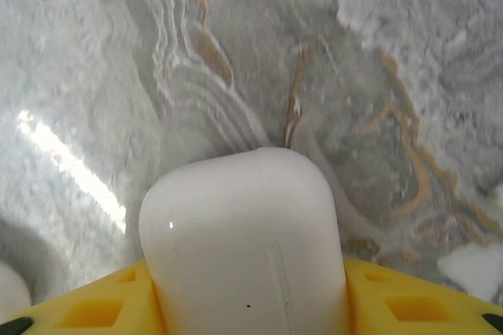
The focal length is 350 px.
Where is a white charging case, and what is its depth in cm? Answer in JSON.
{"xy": [239, 230], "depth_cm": 7.0}
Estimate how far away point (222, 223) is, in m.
0.070
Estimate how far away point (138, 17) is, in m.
0.083
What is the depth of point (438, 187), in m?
0.092
